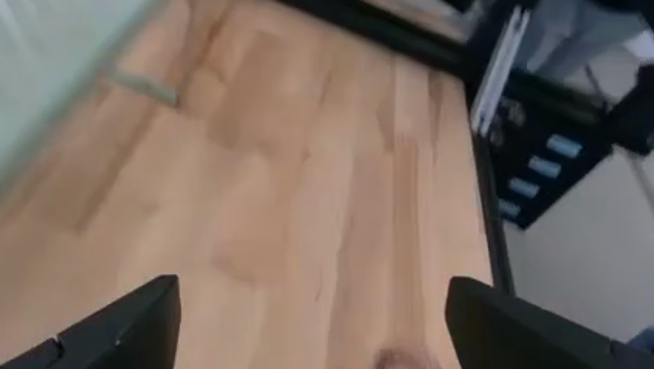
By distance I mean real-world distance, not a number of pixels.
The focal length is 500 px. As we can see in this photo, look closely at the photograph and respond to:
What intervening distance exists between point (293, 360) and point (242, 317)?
43 mm

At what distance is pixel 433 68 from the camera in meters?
0.684

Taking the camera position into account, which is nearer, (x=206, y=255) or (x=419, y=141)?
(x=206, y=255)

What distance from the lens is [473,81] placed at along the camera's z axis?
691mm

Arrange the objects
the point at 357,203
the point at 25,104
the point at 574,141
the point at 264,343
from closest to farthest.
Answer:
the point at 25,104 → the point at 264,343 → the point at 357,203 → the point at 574,141

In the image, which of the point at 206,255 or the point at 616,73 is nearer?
the point at 206,255

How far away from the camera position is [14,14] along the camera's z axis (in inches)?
8.34

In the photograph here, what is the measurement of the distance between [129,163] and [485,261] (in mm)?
314

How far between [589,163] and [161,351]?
2.562 ft

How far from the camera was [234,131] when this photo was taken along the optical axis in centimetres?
44.3

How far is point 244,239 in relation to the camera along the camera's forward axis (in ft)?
1.199

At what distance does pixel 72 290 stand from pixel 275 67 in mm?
332

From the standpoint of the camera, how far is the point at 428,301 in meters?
0.398

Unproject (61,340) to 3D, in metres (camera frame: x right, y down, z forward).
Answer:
(-0.039, 0.023, 0.069)

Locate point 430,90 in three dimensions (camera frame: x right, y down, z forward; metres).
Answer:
(0.123, -0.114, 0.639)

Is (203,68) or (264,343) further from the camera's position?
(203,68)

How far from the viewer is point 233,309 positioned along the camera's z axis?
12.73 inches

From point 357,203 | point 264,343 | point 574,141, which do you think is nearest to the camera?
point 264,343

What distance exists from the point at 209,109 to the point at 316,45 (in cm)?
20.6

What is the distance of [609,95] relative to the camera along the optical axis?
756 mm

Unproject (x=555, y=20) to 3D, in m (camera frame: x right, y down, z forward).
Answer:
(0.298, -0.215, 0.708)

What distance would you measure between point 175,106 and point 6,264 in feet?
0.667

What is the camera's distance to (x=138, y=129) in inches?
15.65
